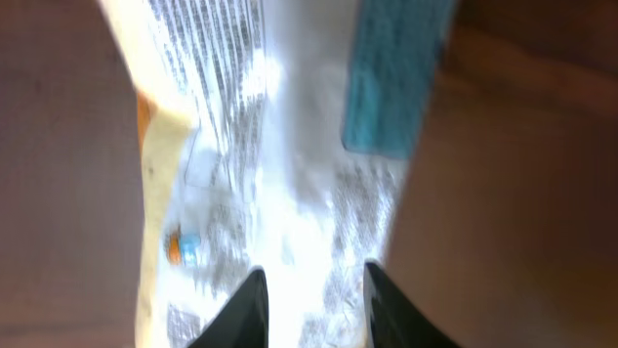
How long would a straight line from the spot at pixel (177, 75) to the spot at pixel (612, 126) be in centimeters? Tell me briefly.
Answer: Roughly 21.3 cm.
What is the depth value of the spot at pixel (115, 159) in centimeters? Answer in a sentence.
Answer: It's roughly 15.8 cm from the lens.
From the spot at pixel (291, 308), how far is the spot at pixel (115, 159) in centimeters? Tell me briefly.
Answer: 13.6 cm or so.
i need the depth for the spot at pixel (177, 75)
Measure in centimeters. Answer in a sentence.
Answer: I'd estimate 14.2 cm.
